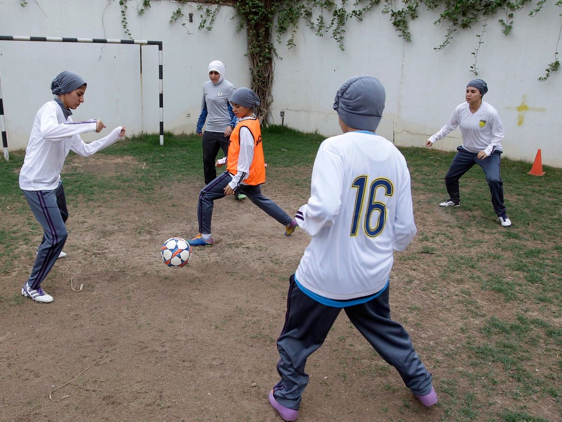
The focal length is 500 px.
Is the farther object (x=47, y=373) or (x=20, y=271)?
(x=20, y=271)

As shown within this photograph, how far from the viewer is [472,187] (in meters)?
8.24

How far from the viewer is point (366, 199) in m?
2.61

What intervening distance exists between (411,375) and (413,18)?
9407mm

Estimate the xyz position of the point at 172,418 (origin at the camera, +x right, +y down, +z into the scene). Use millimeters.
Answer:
(-642, 1227, 2968)

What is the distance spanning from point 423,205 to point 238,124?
133 inches

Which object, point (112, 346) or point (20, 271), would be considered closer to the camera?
point (112, 346)

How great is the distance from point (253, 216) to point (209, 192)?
142 centimetres

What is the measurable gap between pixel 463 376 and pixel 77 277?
138 inches

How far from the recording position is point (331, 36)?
1217 centimetres

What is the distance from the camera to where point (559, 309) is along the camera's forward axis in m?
4.44

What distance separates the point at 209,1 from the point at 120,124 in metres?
3.65

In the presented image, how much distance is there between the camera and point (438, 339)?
12.9 feet

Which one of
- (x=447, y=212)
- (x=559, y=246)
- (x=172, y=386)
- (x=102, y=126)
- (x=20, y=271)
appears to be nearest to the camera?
(x=172, y=386)

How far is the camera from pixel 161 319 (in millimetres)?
4105

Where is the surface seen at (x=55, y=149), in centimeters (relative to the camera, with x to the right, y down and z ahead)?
(-192, -52, 425)

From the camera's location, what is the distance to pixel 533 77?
30.6 feet

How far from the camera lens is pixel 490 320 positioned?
423 cm

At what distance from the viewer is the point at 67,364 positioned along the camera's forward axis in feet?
11.4

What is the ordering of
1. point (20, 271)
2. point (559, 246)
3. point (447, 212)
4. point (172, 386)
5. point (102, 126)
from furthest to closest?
1. point (447, 212)
2. point (559, 246)
3. point (20, 271)
4. point (102, 126)
5. point (172, 386)

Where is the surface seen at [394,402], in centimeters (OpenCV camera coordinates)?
(72, 120, 320)

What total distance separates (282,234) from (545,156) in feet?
19.7

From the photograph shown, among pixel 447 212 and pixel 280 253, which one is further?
pixel 447 212
